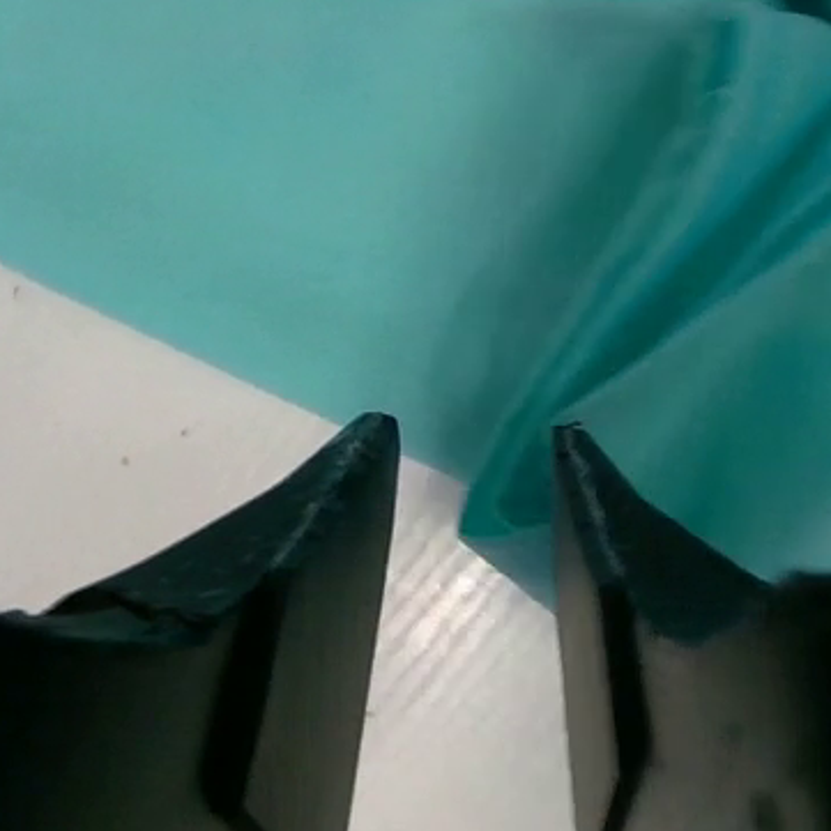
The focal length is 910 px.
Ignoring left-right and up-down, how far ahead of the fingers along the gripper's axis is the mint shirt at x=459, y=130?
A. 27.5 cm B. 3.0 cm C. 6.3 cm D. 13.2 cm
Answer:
C
